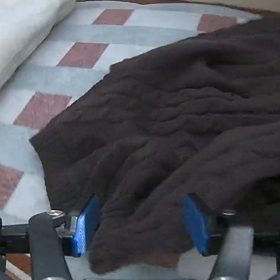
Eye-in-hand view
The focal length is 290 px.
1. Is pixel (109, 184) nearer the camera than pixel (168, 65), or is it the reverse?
That's pixel (109, 184).
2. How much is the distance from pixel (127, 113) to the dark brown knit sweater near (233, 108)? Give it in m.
That's roughly 0.127 metres.
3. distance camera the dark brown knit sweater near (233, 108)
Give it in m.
About 0.345 metres.
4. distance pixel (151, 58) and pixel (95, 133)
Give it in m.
About 0.128 metres, straight-line.
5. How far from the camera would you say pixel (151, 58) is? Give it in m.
Roughly 0.387 metres.
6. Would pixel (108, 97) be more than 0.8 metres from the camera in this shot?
no
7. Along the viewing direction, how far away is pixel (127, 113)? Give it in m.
I'd estimate 0.356 metres.
